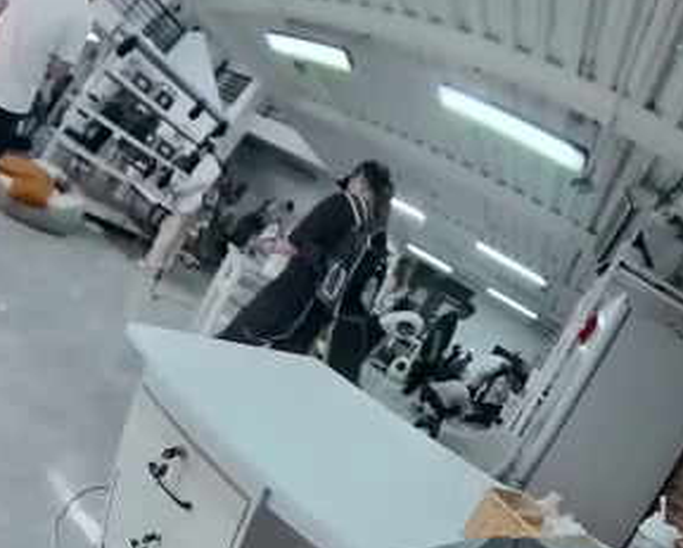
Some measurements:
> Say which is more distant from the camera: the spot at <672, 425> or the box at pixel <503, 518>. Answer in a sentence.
As for the spot at <672, 425> and the box at pixel <503, 518>, the farther away is the spot at <672, 425>.
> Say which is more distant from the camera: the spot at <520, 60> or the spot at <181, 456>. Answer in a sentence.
As for the spot at <520, 60> and the spot at <181, 456>, the farther away is the spot at <520, 60>.
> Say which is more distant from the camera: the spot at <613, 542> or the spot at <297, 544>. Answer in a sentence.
As for the spot at <613, 542> and the spot at <297, 544>, the farther away is the spot at <613, 542>.
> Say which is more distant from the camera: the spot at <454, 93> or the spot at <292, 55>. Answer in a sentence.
As for the spot at <454, 93> and the spot at <292, 55>, the farther away is the spot at <292, 55>.
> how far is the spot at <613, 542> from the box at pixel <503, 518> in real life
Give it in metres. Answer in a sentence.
In the real scene, the box at pixel <503, 518> and the spot at <613, 542> are separated by 1.076 m, point to point.
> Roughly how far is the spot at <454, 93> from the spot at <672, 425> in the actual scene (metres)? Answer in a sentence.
A string stretched from the spot at <454, 93> to the spot at <672, 425> would measure 2.605 m.
